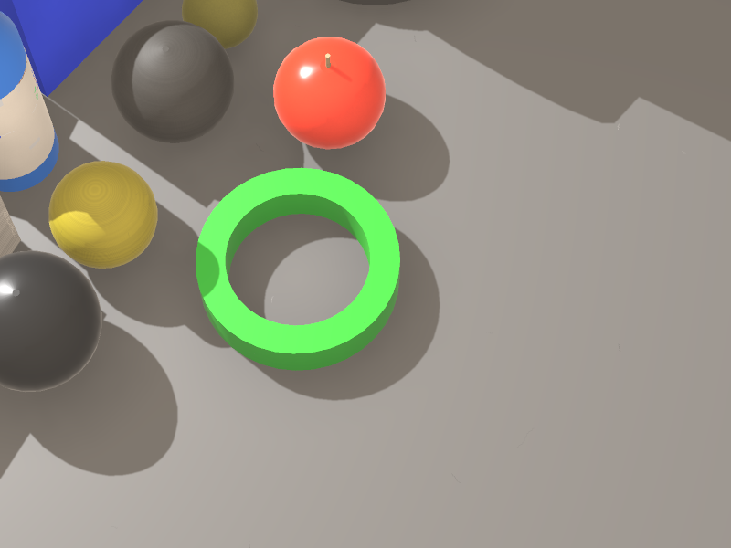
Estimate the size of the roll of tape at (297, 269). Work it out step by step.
Real size ≈ 10.6 cm
Endpoints: (195, 269), (399, 269)
Apparent size = 399 - 195 = 204 px
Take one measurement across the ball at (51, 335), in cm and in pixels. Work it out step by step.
Real size ≈ 6.7 cm
Endpoints: (51, 254), (51, 388)
Apparent size = 388 - 254 = 134 px
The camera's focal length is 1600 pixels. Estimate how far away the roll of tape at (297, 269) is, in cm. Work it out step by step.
Distance from the camera = focal length * real size / apparent size = 1600 * 10.6 / 204 = 83.1 cm
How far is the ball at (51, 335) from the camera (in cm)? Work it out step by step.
Distance from the camera = focal length * real size / apparent size = 1600 * 6.7 / 134 = 80.0 cm
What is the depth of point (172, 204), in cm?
87.6
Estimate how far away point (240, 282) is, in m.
0.857
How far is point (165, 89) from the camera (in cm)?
83.7
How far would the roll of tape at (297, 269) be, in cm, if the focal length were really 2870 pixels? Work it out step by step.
Distance from the camera = focal length * real size / apparent size = 2870 * 10.6 / 204 = 149.1 cm
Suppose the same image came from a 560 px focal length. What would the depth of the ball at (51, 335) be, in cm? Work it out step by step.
Distance from the camera = focal length * real size / apparent size = 560 * 6.7 / 134 = 28.0 cm
